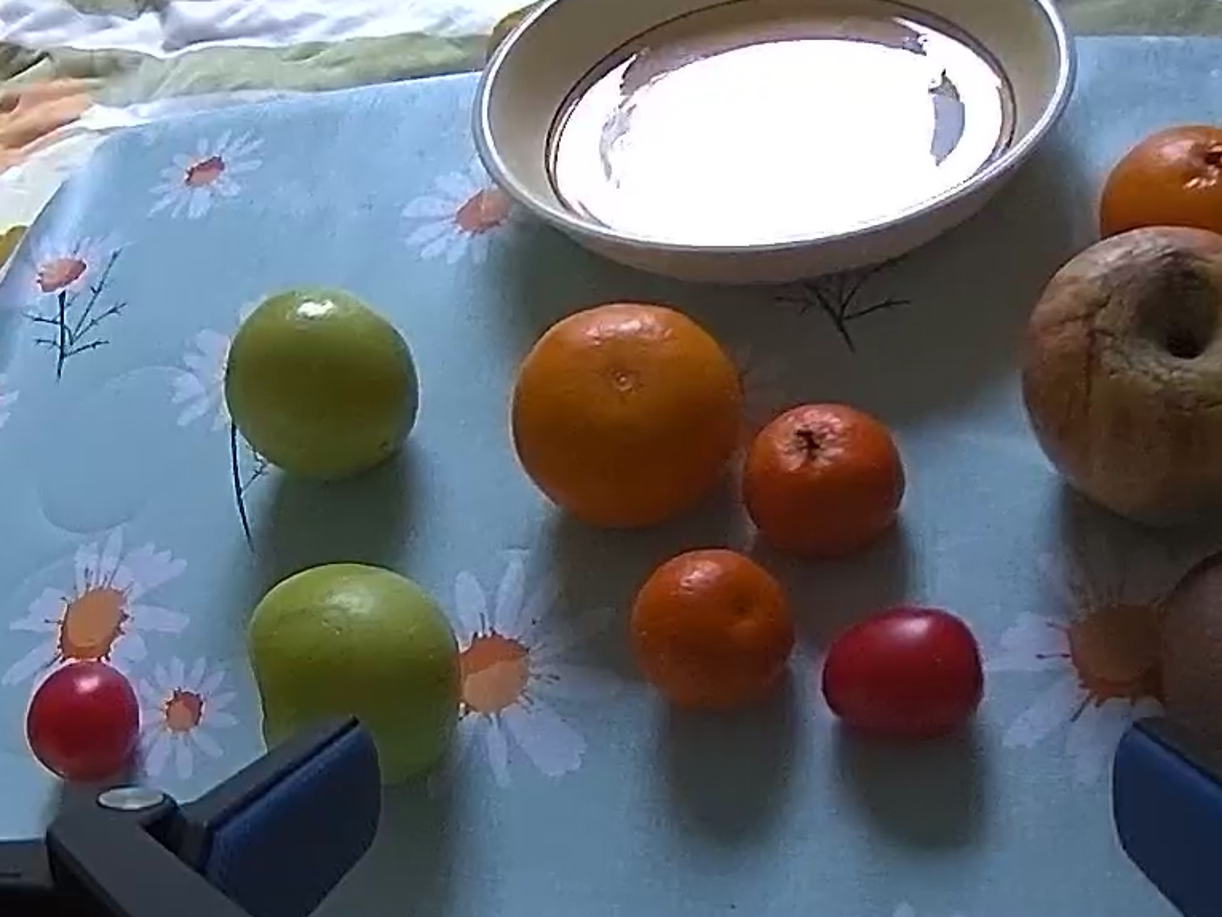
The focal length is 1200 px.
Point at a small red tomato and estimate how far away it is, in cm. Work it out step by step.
Pixel: (904, 673)
Opposite edges: (823, 673), (981, 673)
Size in the image = 981 - 823 = 158 px
True size ≈ 3.4 cm
Depth = focal length * true size / size in the image = 1200 * 3.4 / 158 = 25.8 cm
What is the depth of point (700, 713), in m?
0.27
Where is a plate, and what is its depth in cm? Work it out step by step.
Pixel: (772, 95)
Opposite edges: (474, 127), (1069, 74)
Size in the image = sqrt((1069 - 474)^2 + (127 - 74)^2) = 597 px
True size ≈ 19.5 cm
Depth = focal length * true size / size in the image = 1200 * 19.5 / 597 = 39.2 cm
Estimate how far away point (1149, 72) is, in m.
0.40
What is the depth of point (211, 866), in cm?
9.1
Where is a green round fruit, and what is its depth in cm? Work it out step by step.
Pixel: (320, 369)
Opposite edges: (321, 288), (321, 478)
Size in the image = 478 - 288 = 190 px
True size ≈ 5.3 cm
Depth = focal length * true size / size in the image = 1200 * 5.3 / 190 = 33.5 cm
